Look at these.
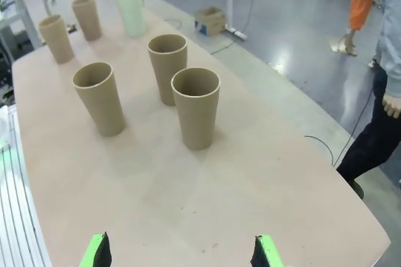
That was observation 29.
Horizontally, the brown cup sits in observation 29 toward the left.
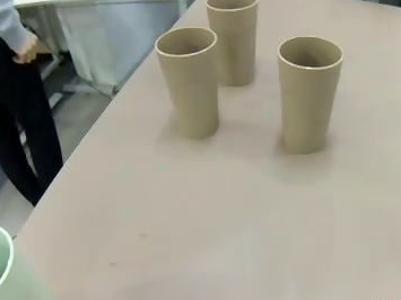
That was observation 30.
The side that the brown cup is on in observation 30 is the right.
